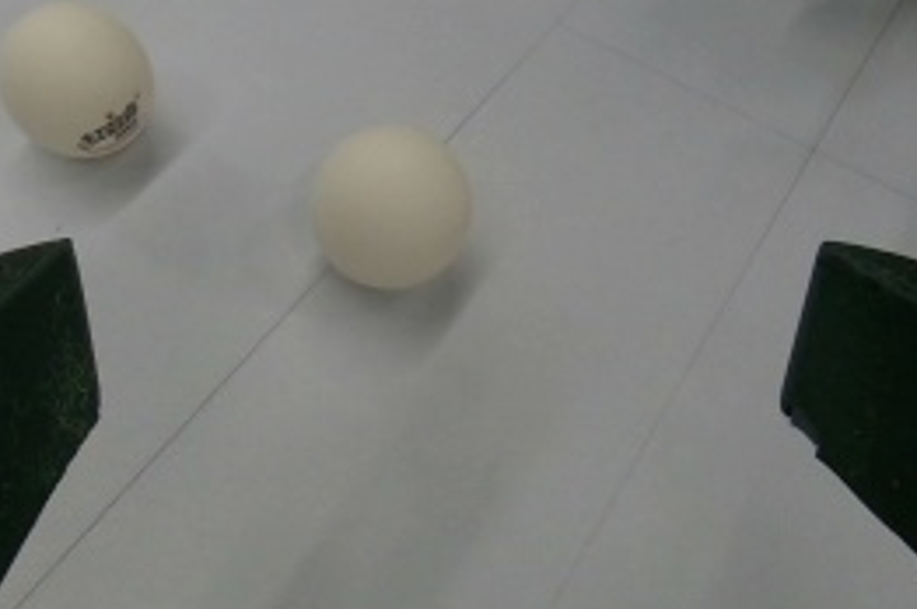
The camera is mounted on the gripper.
Is the white ball near (75, 61) more than 16 mm in width?
A. Yes
B. No
A.
How far into the scene is the white ball near (75, 61), counting from the camera?
A. 102 mm
B. 190 mm
C. 55 mm
B.
